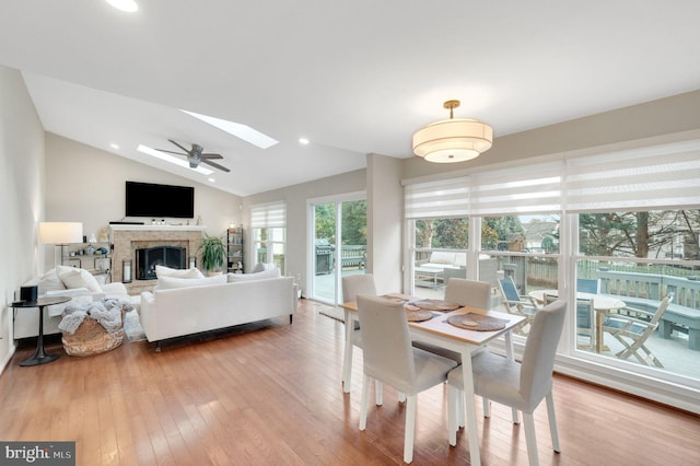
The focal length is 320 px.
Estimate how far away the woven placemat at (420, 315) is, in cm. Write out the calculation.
Endpoints: (406, 316), (434, 315)
Actual span ≈ 21.7 cm
Apparent span = sqrt((434 - 406)^2 + (316 - 315)^2) = 28 px
Depth = focal length * actual span / apparent span = 320 * 21.7 / 28 = 248.0 cm
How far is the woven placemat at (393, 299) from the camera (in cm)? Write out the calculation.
Endpoints: (381, 295), (408, 301)
Actual span ≈ 26.0 cm
Apparent span = sqrt((408 - 381)^2 + (301 - 295)^2) = 28 px
Depth = focal length * actual span / apparent span = 320 * 26.0 / 28 = 297.1 cm
